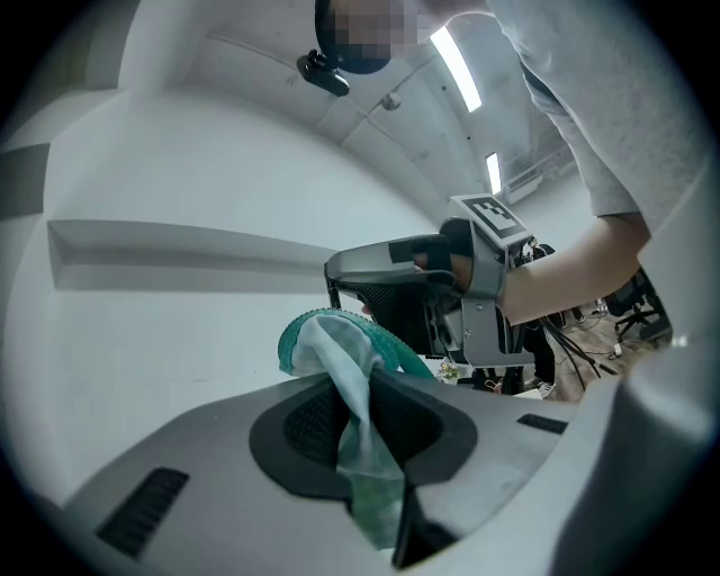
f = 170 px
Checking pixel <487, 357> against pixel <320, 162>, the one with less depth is pixel <487, 357>.
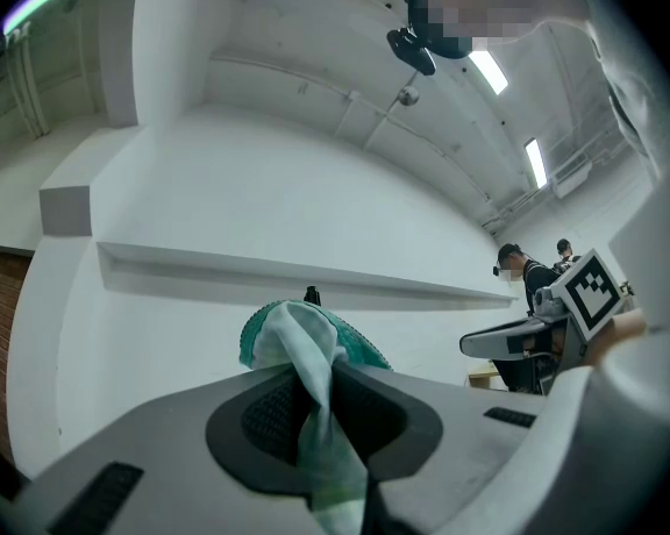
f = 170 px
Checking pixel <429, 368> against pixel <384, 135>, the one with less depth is pixel <429, 368>.
